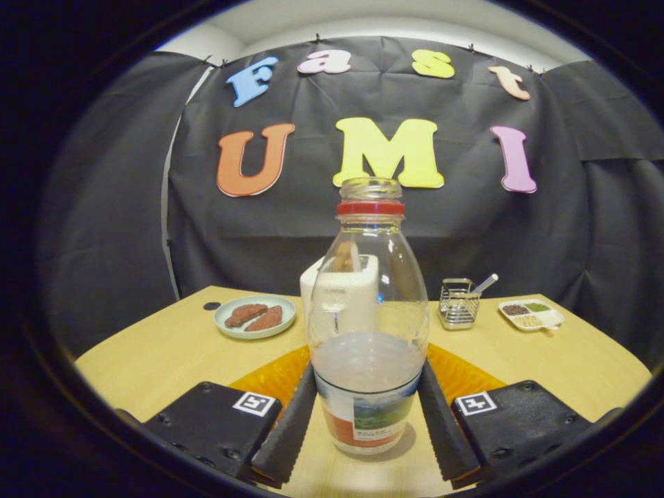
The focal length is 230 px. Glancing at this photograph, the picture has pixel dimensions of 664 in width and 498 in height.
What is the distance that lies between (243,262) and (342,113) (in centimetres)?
67.1

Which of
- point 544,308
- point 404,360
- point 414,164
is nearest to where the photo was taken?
point 404,360

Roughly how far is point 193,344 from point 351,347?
0.429 metres

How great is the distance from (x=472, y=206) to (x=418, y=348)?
0.648 meters

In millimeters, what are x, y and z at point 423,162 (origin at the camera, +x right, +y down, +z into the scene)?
(267, -308, 602)

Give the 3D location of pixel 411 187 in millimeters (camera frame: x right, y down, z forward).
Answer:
(226, -209, 615)

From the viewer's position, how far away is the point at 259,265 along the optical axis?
0.730m

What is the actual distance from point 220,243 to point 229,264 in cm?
9.2

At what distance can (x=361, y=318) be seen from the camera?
0.090m

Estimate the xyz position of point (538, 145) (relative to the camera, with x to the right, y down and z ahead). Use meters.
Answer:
(0.741, -0.472, 0.486)

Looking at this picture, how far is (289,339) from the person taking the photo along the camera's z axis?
0.404 metres

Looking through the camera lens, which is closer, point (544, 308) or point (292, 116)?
point (544, 308)

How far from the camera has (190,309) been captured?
0.510m

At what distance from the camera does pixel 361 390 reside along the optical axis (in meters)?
0.086

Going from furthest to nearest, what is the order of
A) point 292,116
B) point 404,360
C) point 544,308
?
1. point 292,116
2. point 544,308
3. point 404,360

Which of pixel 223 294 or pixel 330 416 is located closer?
pixel 330 416

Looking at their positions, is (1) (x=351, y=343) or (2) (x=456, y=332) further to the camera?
(2) (x=456, y=332)

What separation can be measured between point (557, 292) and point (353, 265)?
0.985 metres

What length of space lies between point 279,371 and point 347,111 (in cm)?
82.0

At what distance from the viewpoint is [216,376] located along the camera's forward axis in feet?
0.896

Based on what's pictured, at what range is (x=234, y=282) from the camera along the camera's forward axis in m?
0.768

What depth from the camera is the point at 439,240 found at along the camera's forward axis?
608 mm

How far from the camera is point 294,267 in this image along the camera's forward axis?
0.704 m
